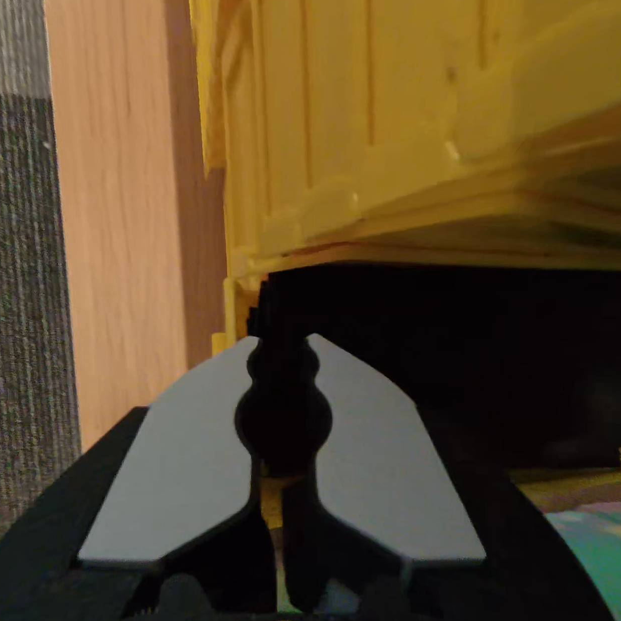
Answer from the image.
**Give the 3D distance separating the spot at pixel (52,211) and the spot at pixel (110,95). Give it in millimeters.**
about 135 millimetres

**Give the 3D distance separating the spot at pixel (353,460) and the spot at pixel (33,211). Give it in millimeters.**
about 446 millimetres

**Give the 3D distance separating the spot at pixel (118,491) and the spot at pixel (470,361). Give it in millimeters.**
about 141 millimetres

